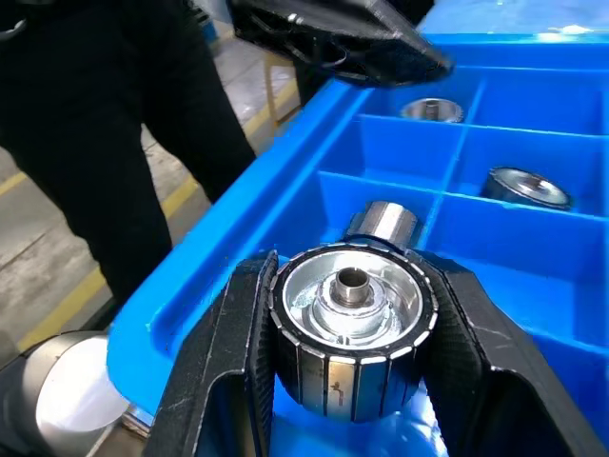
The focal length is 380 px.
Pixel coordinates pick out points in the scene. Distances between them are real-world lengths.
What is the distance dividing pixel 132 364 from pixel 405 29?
118 mm

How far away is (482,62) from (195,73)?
0.51 m

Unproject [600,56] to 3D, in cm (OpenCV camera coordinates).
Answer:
(14.0, -8.0, 17.1)

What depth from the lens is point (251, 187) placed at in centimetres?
14.3

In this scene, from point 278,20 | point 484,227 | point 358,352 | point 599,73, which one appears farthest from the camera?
point 599,73

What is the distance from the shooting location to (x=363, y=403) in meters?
0.07

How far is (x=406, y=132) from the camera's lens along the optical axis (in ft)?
0.61

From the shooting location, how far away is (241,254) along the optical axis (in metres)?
0.13

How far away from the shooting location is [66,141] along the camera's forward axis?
471mm

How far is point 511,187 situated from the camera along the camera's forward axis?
0.15 metres

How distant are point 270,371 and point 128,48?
0.54 m

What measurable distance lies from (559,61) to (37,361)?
0.36 metres

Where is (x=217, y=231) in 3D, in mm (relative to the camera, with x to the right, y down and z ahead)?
(-28, 1, 129)

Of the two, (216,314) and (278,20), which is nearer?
(216,314)

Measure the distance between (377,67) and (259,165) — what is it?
0.203 feet

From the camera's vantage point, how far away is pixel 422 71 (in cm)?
10.5

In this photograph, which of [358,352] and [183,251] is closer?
[358,352]

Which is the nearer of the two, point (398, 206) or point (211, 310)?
point (211, 310)

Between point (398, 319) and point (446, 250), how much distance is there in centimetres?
9.4

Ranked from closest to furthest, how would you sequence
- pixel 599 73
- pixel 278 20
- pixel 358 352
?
pixel 358 352, pixel 278 20, pixel 599 73

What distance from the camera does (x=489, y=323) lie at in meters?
0.07

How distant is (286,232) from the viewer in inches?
6.01

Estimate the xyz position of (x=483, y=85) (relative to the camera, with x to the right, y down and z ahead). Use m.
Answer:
(0.098, -0.076, 0.196)
